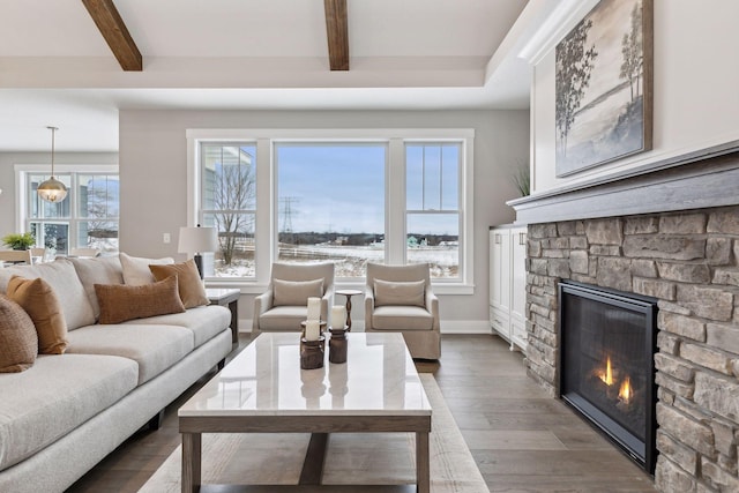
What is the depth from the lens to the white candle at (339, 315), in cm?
222.1
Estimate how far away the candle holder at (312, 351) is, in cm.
216.6
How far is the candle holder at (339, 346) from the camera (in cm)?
226.6
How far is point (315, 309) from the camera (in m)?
2.156
